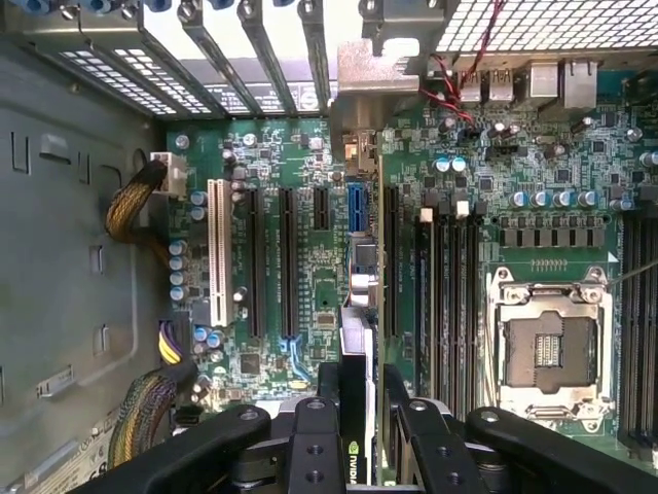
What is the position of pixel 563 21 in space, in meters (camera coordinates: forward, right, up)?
(0.173, 0.101, 0.099)

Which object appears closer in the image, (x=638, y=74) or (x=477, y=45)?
(x=477, y=45)

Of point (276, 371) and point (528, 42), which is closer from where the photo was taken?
point (528, 42)

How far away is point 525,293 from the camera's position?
9.48 inches

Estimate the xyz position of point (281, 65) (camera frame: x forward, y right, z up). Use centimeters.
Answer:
(17.1, -2.1, 7.9)

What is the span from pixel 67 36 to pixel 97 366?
0.456ft

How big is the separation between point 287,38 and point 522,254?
7.05 inches

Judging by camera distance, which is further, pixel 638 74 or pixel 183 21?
pixel 638 74

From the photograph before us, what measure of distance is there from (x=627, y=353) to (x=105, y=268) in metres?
0.30

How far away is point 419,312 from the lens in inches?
9.61

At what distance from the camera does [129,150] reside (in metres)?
0.21

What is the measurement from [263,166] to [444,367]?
163 millimetres

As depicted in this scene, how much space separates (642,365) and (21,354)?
316 mm

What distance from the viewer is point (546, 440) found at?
94 mm

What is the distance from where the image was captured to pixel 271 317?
24.8 cm

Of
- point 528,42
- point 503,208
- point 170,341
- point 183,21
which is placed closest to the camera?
point 183,21

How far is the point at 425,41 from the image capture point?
14.7cm

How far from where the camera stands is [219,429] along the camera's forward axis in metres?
0.10

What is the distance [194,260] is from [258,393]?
0.09 metres

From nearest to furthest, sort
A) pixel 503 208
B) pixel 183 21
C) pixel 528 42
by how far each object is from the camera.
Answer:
pixel 183 21 → pixel 528 42 → pixel 503 208

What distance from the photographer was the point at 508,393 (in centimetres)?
24.4

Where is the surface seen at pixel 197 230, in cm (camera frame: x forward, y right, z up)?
(24.2, -7.9, 1.3)

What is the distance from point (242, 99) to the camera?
8.31 inches
